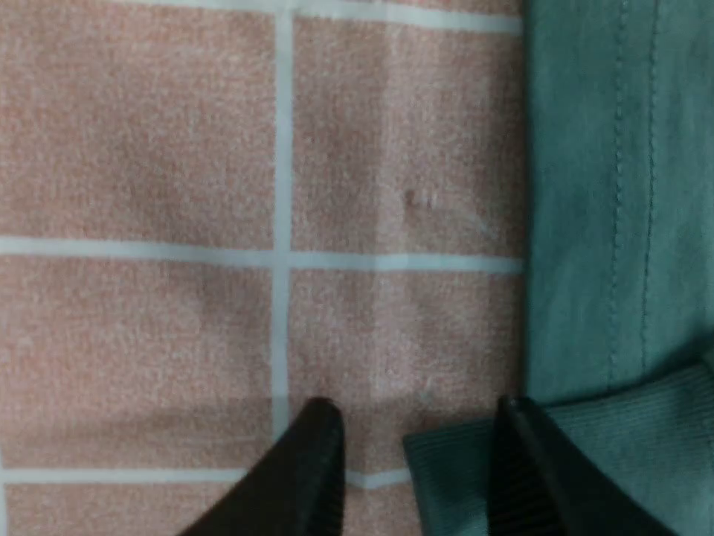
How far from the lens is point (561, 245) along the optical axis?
0.114m

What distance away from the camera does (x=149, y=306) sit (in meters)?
0.113

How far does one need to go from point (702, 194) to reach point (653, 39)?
28 mm

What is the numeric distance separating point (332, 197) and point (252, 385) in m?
0.035

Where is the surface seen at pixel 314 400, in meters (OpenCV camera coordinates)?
(-0.007, 0.022, 0.113)

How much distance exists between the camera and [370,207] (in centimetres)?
11.2

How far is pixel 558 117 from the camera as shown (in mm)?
109

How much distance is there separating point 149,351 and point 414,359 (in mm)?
45

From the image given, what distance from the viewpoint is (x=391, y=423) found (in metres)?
0.120

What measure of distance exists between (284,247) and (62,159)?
0.118ft

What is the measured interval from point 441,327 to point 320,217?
0.029 metres

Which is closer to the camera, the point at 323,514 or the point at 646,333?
the point at 323,514

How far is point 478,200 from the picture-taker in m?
0.113

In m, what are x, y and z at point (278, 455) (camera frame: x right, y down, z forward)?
(-0.011, 0.026, 0.094)

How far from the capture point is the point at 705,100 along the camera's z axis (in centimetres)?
11.1

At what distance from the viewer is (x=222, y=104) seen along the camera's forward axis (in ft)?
0.352

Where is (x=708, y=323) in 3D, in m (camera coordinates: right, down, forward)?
(0.064, 0.010, 0.118)

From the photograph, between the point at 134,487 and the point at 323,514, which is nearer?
the point at 323,514

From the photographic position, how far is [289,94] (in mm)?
107
